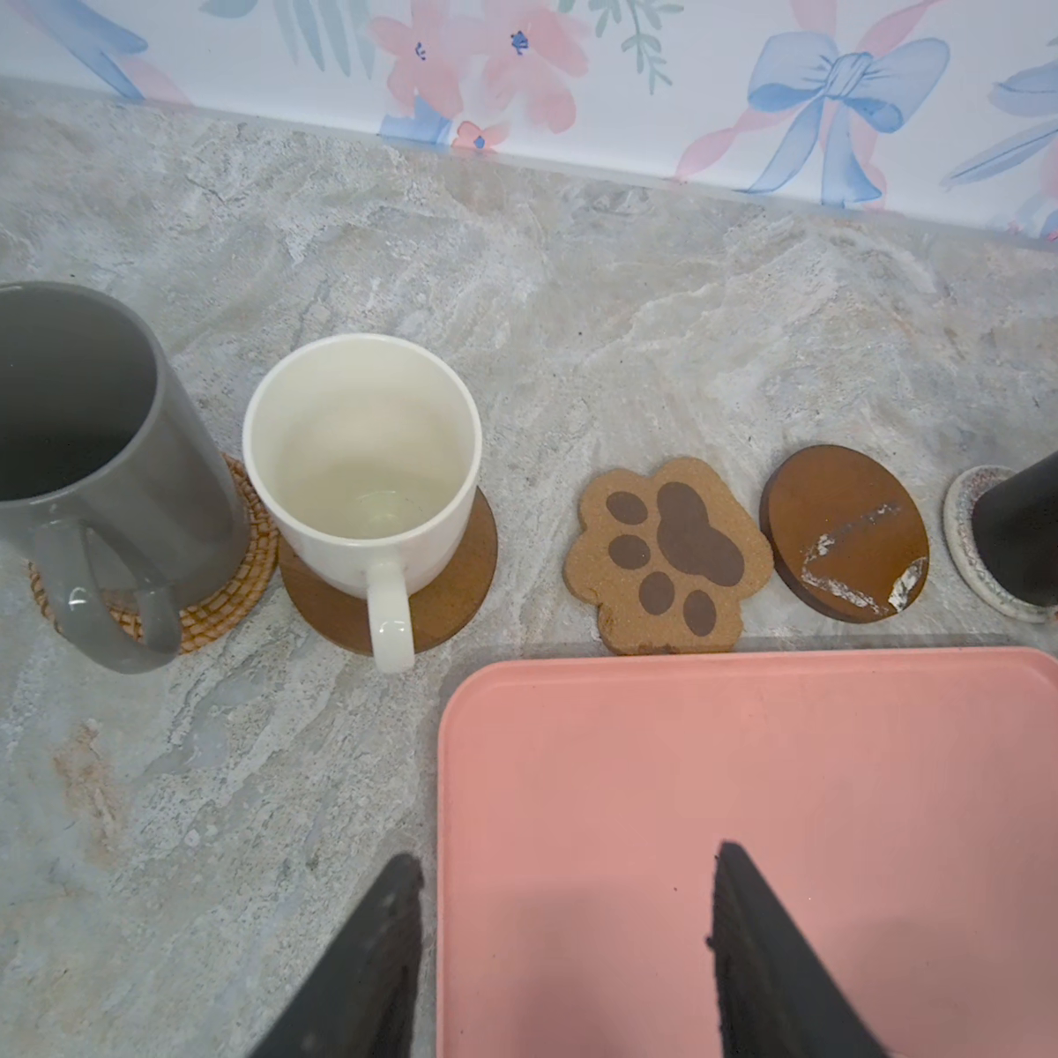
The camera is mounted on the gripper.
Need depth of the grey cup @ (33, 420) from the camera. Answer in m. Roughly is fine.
0.23m.

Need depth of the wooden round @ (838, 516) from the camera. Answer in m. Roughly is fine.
0.36m.

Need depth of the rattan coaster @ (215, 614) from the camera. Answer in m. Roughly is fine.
0.28m.

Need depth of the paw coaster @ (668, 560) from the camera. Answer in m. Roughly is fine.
0.33m.

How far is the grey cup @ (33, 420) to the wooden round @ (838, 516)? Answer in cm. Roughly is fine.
39cm.

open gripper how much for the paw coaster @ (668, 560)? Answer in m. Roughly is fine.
0.12m.

